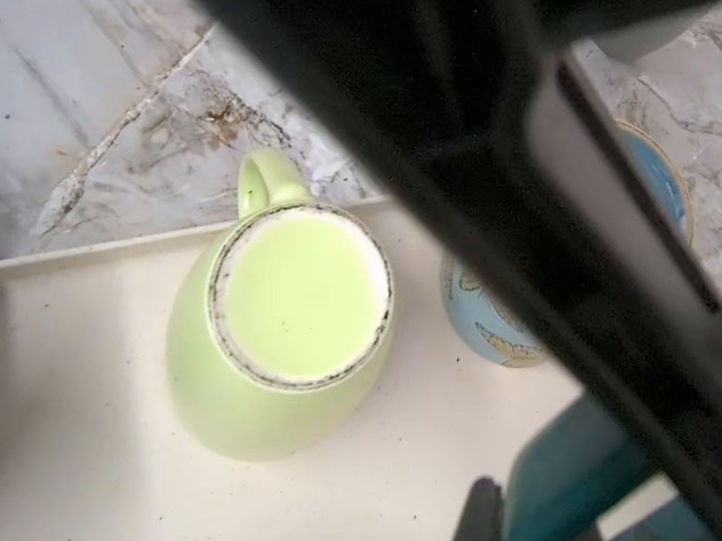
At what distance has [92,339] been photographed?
30.7 centimetres

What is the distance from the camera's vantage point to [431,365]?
1.086ft

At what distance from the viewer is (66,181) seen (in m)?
0.33

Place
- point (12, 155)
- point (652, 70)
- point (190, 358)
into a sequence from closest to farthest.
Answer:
point (190, 358), point (12, 155), point (652, 70)

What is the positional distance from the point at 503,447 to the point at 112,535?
16.3 centimetres

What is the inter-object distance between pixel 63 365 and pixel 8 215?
6.7 centimetres

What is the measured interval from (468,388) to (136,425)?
0.470 ft

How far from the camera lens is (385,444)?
1.039 feet

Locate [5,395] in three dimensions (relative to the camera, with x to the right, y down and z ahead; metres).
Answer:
(-0.127, 0.039, 0.296)

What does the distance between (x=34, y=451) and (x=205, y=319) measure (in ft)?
0.38

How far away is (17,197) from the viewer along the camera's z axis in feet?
1.05

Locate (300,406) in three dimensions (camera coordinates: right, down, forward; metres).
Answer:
(-0.015, 0.038, 0.224)

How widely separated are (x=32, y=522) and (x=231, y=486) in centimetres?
6.5

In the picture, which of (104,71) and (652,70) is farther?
(652,70)

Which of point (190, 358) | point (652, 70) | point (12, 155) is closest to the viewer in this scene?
point (190, 358)

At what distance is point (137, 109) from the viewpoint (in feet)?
1.13

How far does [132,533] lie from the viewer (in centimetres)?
29.1

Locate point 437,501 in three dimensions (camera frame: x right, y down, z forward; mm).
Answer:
(39, 97, 314)

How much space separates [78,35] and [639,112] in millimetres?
342

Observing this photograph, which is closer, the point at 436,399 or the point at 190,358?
the point at 190,358

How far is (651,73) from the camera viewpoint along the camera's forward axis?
17.04 inches

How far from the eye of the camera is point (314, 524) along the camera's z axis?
30.3cm
